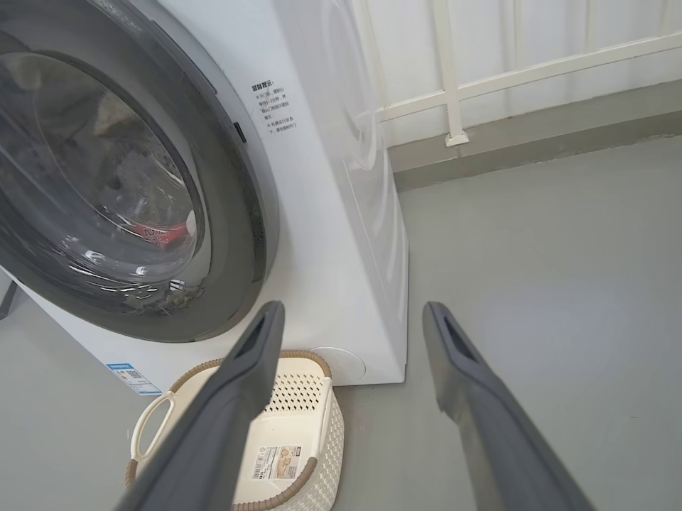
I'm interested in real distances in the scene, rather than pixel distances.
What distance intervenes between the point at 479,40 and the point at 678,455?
1043 mm

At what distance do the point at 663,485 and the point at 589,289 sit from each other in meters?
0.318

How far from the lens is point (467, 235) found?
83.5 cm

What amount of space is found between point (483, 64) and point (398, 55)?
255 mm

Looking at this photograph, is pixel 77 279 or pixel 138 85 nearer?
pixel 138 85

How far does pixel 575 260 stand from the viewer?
26.00 inches

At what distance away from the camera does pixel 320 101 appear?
34.6 centimetres

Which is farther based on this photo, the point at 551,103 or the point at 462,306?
the point at 551,103

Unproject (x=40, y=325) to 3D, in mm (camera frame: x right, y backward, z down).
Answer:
(-1117, -1255, 261)

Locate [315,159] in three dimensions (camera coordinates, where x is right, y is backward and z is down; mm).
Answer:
(-26, -340, -94)

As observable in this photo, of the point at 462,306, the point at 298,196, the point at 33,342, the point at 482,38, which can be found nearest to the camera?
the point at 298,196

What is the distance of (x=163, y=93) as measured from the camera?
0.286 m

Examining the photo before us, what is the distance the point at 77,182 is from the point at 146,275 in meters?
0.179

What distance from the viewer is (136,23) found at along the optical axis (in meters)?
0.254

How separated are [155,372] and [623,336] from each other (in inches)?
31.18

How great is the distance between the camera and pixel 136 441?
0.466m

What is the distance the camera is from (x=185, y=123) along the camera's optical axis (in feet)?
0.973

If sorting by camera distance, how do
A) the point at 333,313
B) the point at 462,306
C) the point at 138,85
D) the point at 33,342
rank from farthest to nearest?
the point at 33,342, the point at 462,306, the point at 333,313, the point at 138,85

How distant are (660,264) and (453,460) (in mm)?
503

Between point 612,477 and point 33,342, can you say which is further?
point 33,342

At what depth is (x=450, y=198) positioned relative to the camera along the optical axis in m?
0.992

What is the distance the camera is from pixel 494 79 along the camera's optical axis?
3.280 ft

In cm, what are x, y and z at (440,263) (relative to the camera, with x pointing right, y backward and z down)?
(22.6, -78.4, 2.0)
